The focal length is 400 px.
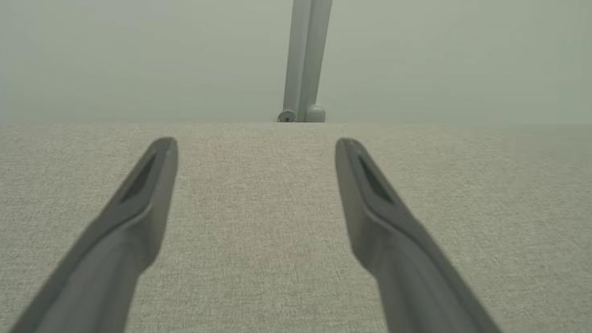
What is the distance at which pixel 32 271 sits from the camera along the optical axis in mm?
238

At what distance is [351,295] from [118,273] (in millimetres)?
211

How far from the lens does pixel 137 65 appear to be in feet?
2.158

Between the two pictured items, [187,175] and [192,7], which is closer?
[187,175]

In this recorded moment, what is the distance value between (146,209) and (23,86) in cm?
73.3

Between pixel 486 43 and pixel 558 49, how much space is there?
157mm

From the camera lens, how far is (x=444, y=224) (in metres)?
0.329

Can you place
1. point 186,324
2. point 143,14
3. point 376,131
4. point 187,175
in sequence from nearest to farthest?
point 186,324 < point 187,175 < point 376,131 < point 143,14

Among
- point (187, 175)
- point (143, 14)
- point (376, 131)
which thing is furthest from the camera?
point (143, 14)

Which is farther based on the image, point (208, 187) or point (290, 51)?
point (290, 51)

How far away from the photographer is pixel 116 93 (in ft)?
2.223

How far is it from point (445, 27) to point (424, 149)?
0.417 metres

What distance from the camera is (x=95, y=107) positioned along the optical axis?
685 millimetres

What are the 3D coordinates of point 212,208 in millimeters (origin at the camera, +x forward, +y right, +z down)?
(307, -65, 33)

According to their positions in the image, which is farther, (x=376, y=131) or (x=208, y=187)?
(x=376, y=131)

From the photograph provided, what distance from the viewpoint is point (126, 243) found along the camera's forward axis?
0.073 m

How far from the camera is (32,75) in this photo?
62.8 cm

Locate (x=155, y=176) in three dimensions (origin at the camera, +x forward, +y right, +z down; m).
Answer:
(0.086, -0.032, 0.002)

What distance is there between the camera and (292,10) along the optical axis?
66.5cm

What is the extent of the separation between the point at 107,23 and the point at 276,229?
0.516 metres

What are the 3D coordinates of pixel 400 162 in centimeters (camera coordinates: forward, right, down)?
(40.3, 10.2, -0.5)

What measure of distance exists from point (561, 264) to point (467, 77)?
1.919ft

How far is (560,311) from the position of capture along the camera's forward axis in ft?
0.903
